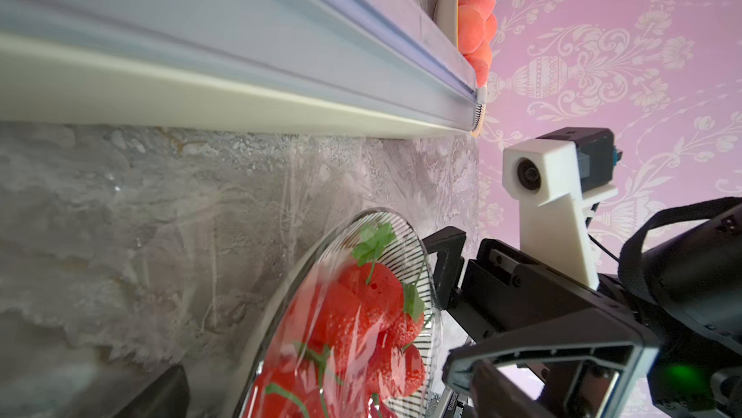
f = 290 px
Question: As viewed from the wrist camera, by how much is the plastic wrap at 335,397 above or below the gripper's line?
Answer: 29 mm down

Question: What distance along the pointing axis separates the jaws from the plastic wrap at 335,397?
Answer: 12 mm

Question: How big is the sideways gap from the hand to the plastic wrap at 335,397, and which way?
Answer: 2 mm right

